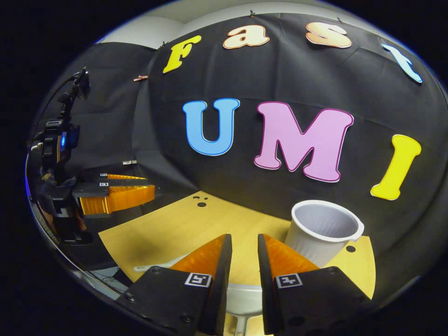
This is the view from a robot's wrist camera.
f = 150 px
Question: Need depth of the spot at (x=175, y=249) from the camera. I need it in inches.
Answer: 17.2 in

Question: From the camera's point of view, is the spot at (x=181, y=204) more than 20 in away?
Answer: Yes

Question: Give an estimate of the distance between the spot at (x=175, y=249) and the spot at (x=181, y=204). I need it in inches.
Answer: 14.6 in

